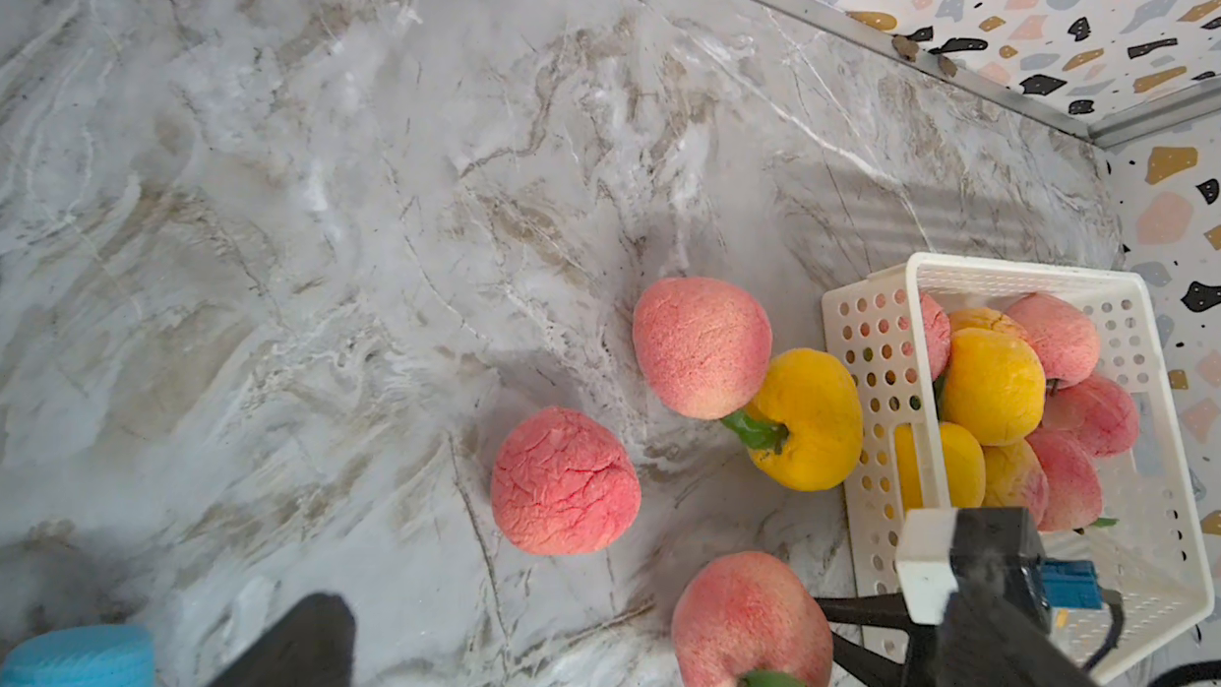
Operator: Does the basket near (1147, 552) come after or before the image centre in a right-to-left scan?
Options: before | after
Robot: before
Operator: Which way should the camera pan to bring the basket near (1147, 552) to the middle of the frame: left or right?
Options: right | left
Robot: right
